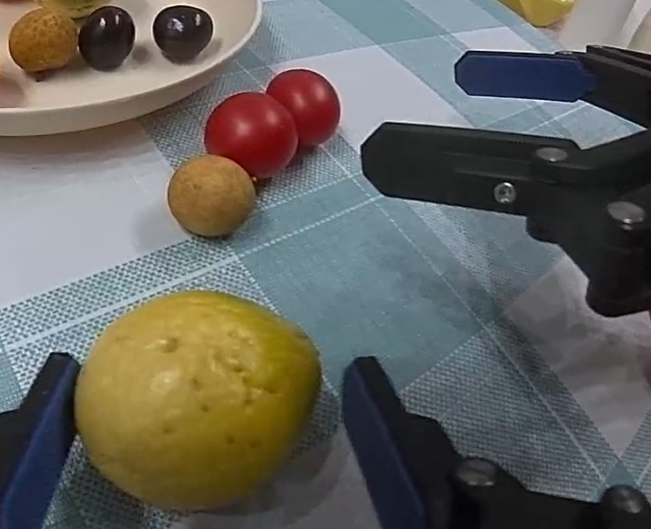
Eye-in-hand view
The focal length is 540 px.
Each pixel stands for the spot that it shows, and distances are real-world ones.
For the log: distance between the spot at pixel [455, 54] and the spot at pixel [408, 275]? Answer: Straight-line distance, the spot at pixel [455, 54] to the spot at pixel [408, 275]: 185 mm.
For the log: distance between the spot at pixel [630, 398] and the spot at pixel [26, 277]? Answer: Straight-line distance, the spot at pixel [630, 398] to the spot at pixel [26, 277]: 219 mm.
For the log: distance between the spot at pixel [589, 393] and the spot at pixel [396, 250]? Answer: Straight-line distance, the spot at pixel [589, 393] to the spot at pixel [396, 250]: 92 mm.
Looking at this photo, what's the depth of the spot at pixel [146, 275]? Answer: Relative to the camera, the spot at pixel [146, 275] sits at a depth of 155 mm.
